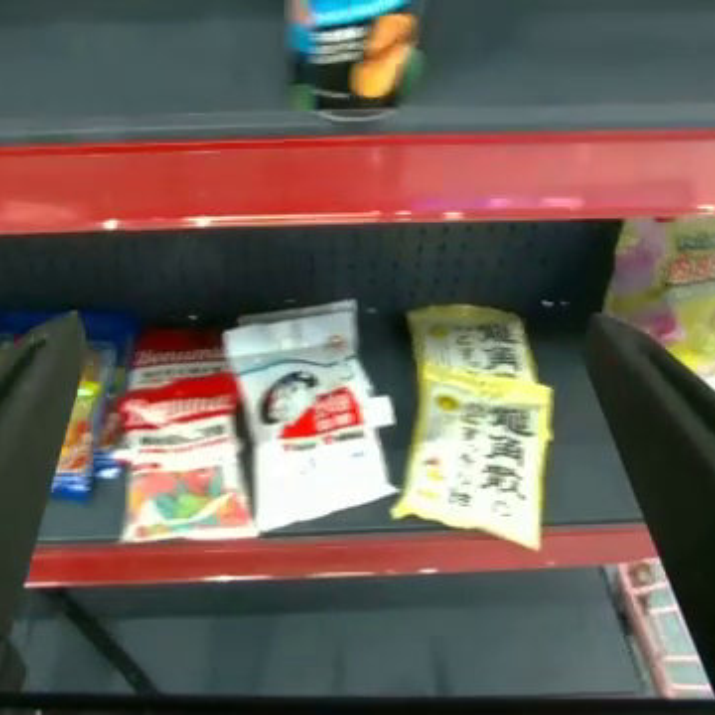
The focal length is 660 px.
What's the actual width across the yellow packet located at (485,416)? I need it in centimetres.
Approximately 12.5 centimetres
